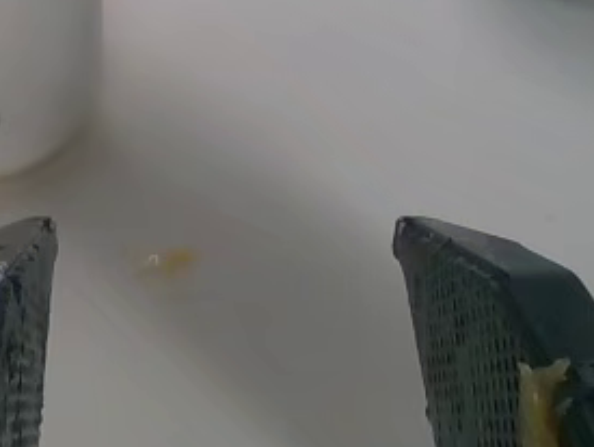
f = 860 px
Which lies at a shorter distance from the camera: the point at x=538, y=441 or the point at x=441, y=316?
point at x=538, y=441

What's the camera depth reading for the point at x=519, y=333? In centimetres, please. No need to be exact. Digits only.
8

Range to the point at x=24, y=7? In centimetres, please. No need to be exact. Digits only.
24

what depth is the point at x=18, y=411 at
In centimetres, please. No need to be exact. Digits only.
8

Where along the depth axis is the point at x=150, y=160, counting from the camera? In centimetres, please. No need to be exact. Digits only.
30

